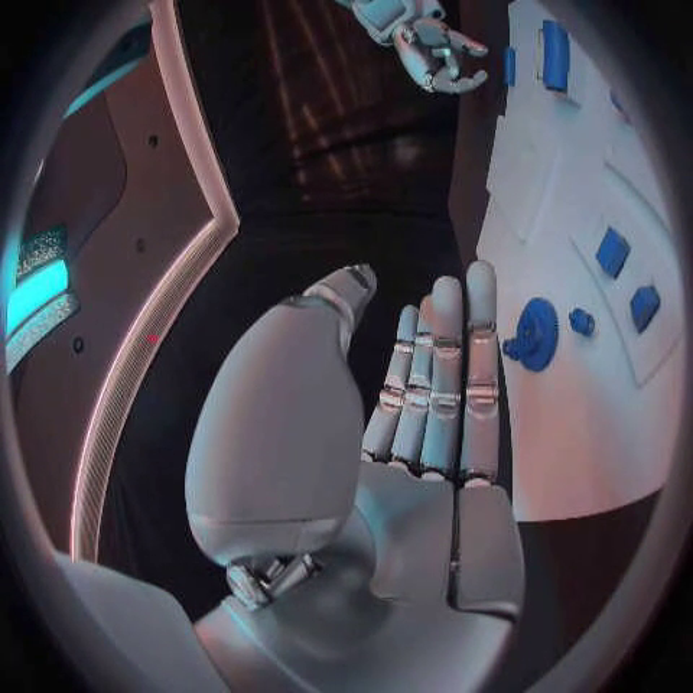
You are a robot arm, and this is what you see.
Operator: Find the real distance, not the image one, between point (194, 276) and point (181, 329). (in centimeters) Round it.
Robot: approx. 35 cm
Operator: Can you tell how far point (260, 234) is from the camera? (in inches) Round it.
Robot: approx. 51 in
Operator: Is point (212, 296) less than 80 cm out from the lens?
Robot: nope
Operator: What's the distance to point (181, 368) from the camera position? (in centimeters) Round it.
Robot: approx. 80 cm
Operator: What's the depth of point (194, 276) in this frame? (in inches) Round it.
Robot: approx. 43 in
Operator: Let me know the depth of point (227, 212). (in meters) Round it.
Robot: approx. 1.30 m
